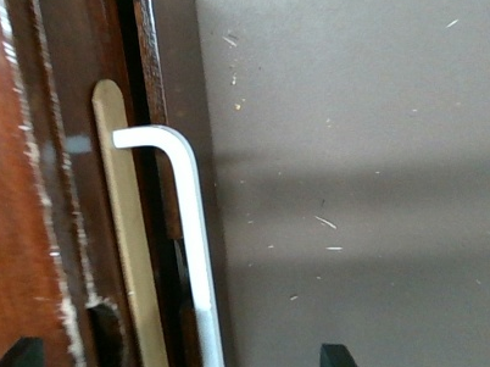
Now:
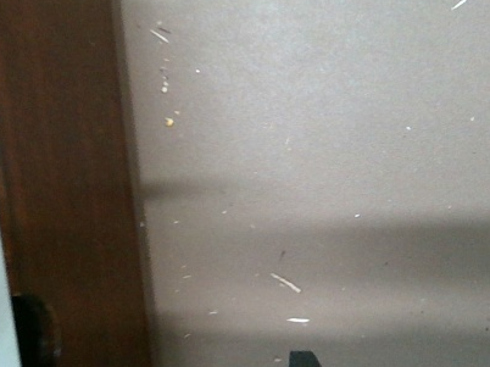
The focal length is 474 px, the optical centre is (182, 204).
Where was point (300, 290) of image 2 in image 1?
[336, 227]
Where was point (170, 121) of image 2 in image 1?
[238, 106]
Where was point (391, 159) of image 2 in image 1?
[402, 132]
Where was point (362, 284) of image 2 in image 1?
[380, 220]
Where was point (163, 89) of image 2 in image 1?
[233, 82]
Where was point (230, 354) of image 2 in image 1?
[283, 275]
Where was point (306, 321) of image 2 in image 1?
[340, 248]
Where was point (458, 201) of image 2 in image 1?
[448, 160]
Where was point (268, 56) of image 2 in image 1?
[314, 58]
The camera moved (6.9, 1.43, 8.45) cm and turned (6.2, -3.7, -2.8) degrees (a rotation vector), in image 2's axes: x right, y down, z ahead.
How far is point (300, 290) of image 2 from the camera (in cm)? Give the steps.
Match in image 1: (336, 227)
Lens distortion: small
Corrected for the turn = (336, 227) rotated by (-6.2, 3.7, 2.8) degrees = (370, 289)
Parallax in x = 370 − 300 = 70 px
Pixels from centre = 370 − 182 = 188 px
Depth = (focal length × move right − pixels from centre × move ahead) ÷ parallax = (474 × 6.9 − 188 × 8.45) ÷ 70 = (3270.6 − 1588.6) ÷ 70 = 1682 ÷ 70 = 24.0 cm
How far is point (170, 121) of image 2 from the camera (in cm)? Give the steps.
Match in image 1: (238, 106)
Lens distortion: small
Corrected for the turn = (238, 106) rotated by (-6.2, 3.7, 2.8) degrees = (272, 161)
Parallax in x = 272 − 170 = 102 px
Pixels from centre = 272 − 182 = 90 px
Depth = (focal length × move right − pixels from centre × move ahead) ÷ parallax = (474 × 6.9 − 90 × 8.45) ÷ 102 = (3270.6 − 760.5) ÷ 102 = 2510.1 ÷ 102 = 24.6 cm
